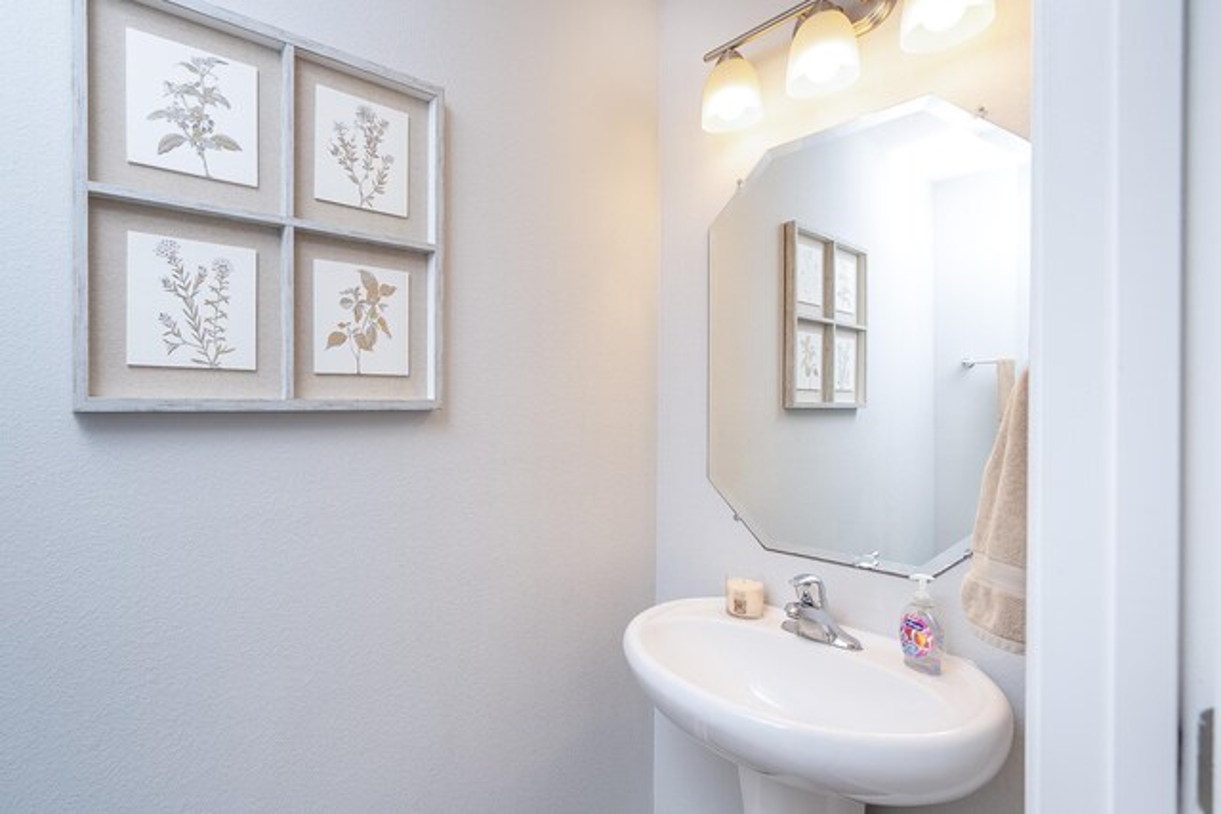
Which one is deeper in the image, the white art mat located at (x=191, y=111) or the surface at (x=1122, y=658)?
white art mat located at (x=191, y=111)

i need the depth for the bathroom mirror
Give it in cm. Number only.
113.6

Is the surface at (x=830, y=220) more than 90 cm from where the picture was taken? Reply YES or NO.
YES.

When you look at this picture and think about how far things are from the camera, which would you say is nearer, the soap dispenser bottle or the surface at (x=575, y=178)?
soap dispenser bottle

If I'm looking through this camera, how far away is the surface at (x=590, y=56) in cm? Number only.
138.8

